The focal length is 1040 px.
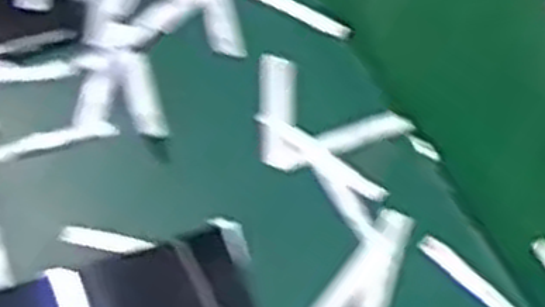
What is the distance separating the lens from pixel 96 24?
717 mm

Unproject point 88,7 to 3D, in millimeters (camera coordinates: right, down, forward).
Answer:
(-125, -99, 727)

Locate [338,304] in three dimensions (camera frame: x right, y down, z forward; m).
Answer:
(0.037, 0.086, 0.584)

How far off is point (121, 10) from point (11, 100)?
100mm

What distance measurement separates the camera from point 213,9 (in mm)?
717

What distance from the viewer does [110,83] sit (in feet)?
2.274

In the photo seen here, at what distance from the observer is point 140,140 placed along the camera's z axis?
658mm

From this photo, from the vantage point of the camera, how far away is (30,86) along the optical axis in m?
0.688

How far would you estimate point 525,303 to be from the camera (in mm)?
584

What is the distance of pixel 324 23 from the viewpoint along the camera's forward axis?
0.711 meters

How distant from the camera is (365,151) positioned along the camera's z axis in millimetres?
676

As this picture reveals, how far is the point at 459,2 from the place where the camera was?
3.101 ft

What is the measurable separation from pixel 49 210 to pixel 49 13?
0.136 m

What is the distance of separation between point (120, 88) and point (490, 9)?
40.0cm

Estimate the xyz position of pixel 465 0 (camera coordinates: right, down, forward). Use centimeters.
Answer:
(17.7, -14.0, 94.4)
